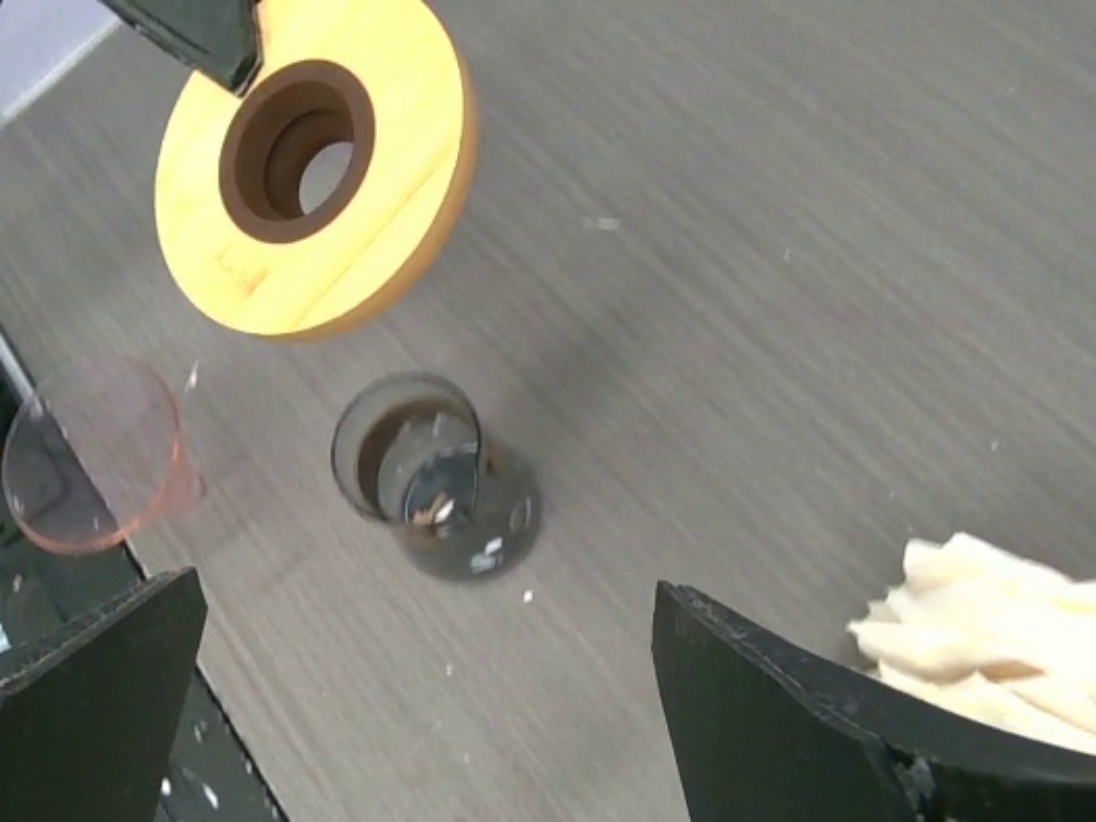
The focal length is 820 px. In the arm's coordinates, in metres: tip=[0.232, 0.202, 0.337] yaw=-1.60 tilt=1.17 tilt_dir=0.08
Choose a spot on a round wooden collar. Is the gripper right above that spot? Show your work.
Round wooden collar: at (367, 73)
Going straight down, the gripper lands at: (575, 689)
Error right in the image: about -0.034 m
Error up in the image: about 0.174 m
Image right, in the arm's axes = (cos(yaw), sin(yaw)) = (cos(-1.60), sin(-1.60)) = (-0.029, -1.000)
Image up, in the arm's axes = (-sin(yaw), cos(yaw)) = (1.000, -0.029)
Move = error right * image right + error up * image up = -0.034 * (-0.029, -1.000) + 0.174 * (1.000, -0.029) = (0.175, 0.029) m
Target = tip + move = (0.232, 0.202) + (0.175, 0.029) = (0.407, 0.231) m
Distance to move = sqrt(0.175^2 + 0.029^2) = 0.177 m
Lined up (within 0.02 m)? 0.177 >= 0.02, so no
